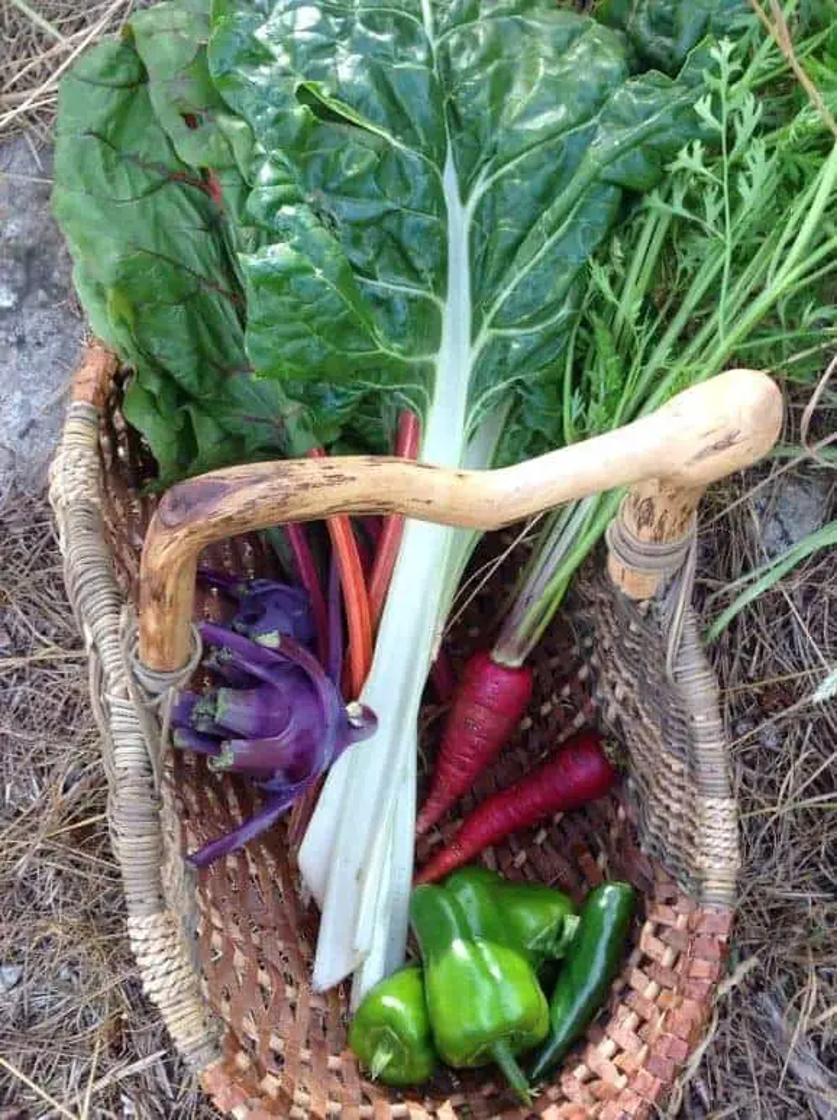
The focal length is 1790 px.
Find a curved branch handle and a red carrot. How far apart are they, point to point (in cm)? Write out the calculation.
Curved branch handle: pixel (456, 495), depth ≈ 68.6 cm
Red carrot: pixel (529, 802), depth ≈ 91.5 cm
Gap in the image plane ≈ 15.5 cm
Depth gap = 91.5 − 68.6 = 22.9 cm
Distance = √(gap in the image plane² + depth gap²) = √(15.5² + 22.9²) = 27.7 cm
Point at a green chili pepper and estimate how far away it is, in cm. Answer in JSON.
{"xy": [477, 990], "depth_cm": 82.5}
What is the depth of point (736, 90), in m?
0.757
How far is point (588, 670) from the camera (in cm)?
92.3
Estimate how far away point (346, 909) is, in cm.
87.4
